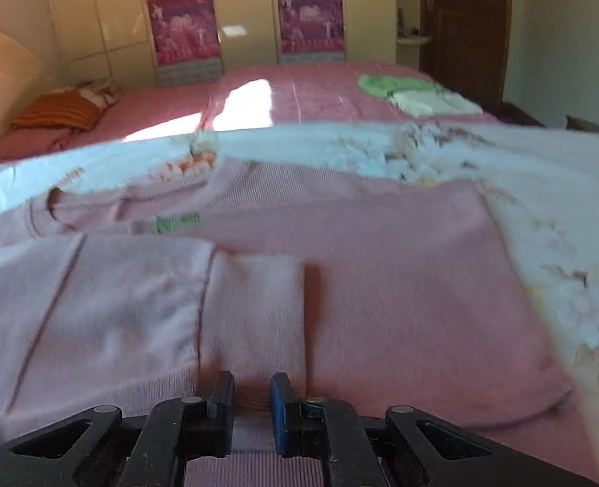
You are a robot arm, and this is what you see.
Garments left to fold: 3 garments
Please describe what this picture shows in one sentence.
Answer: A partly folded pink garment lies on a floral cloth in front of a black two-fingered gripper, with a pink-covered surface, two purple posters and a dark wooden door in the background.
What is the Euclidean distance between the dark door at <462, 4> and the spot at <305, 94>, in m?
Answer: 2.17 m
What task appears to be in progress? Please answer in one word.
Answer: Folding
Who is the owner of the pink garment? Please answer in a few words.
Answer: The photo cannot show that.
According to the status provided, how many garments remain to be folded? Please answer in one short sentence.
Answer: There are 3 garments left to fold.
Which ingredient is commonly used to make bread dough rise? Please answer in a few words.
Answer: Yeast is commonly used.
